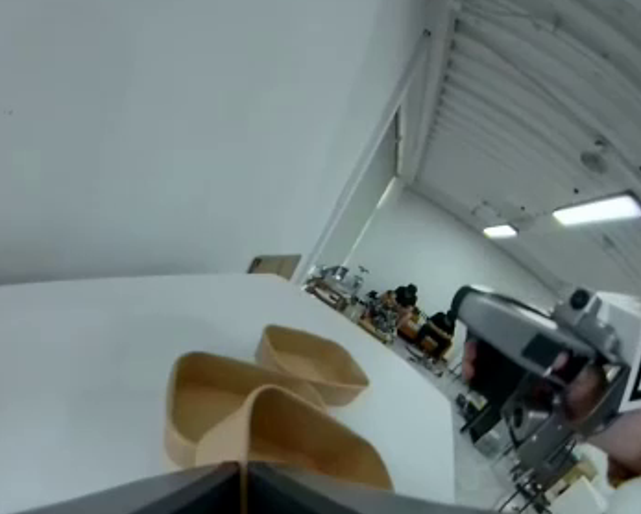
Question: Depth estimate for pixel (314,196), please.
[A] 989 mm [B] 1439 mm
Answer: B

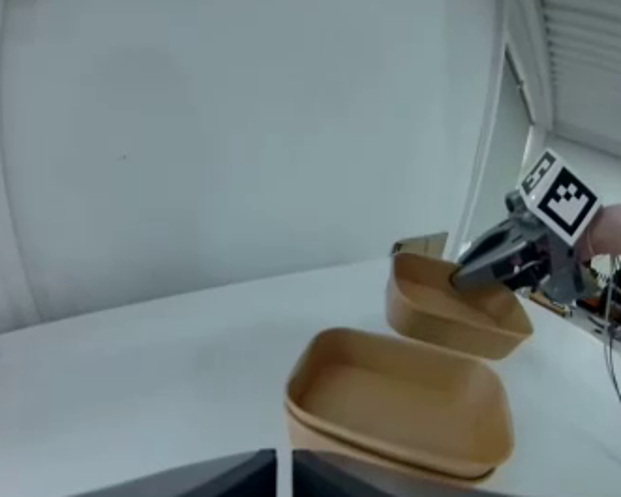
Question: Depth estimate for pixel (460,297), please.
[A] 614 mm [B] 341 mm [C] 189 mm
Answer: B

